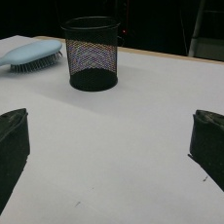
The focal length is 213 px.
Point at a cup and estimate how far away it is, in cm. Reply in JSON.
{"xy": [92, 52], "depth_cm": 30.4}
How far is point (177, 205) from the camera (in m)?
0.170
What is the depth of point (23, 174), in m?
0.201
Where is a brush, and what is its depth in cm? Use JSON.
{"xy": [6, 57], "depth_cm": 39.9}
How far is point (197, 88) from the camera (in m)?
0.336
